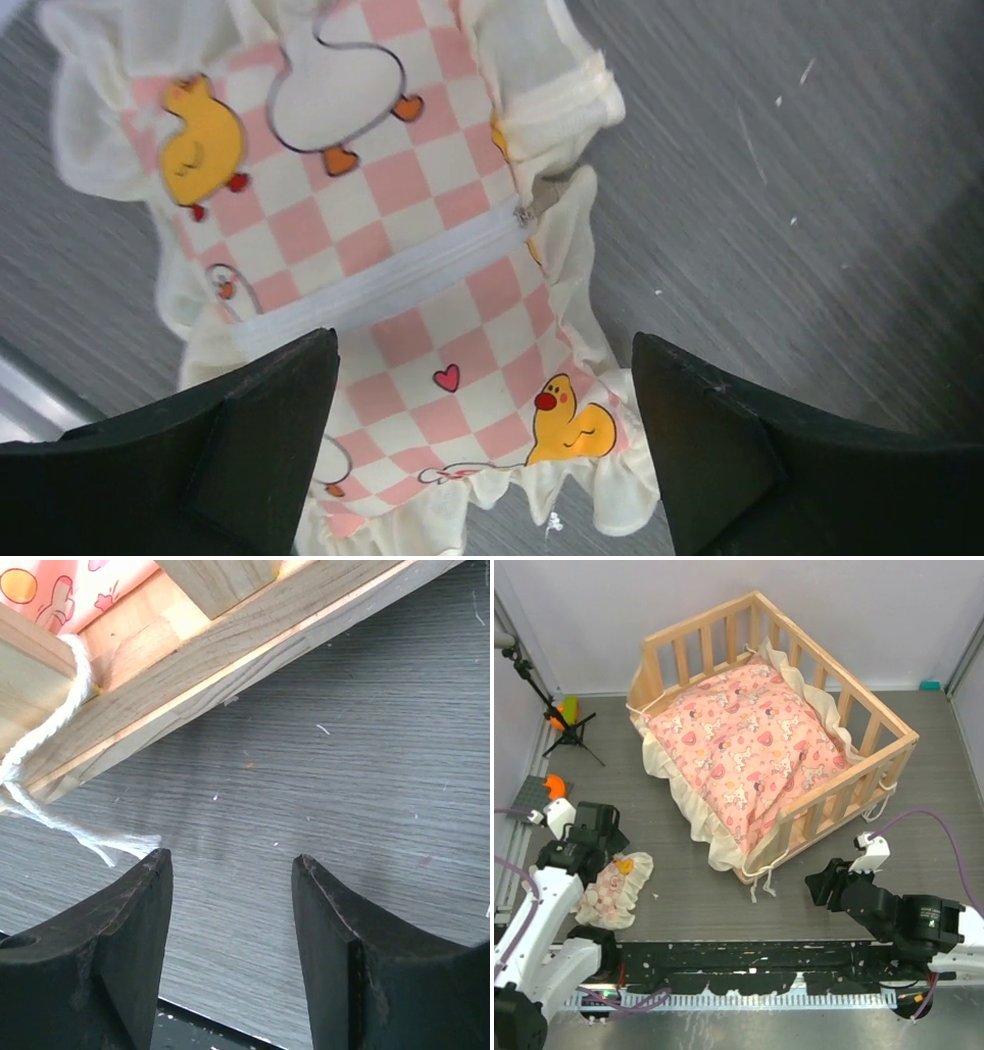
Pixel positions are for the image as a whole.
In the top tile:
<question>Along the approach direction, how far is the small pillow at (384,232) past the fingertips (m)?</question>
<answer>0.023 m</answer>
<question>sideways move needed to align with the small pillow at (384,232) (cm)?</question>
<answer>left: 2.9 cm</answer>
